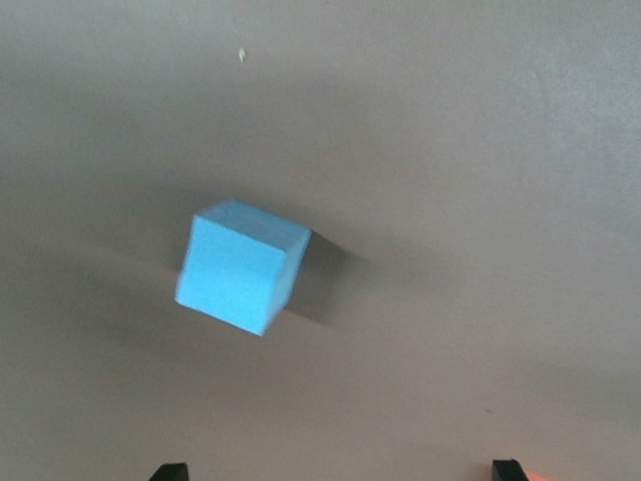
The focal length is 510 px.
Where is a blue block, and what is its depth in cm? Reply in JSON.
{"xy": [246, 249], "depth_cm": 30.4}
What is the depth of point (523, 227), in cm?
33.9
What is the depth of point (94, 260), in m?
0.39
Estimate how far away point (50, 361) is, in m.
0.43
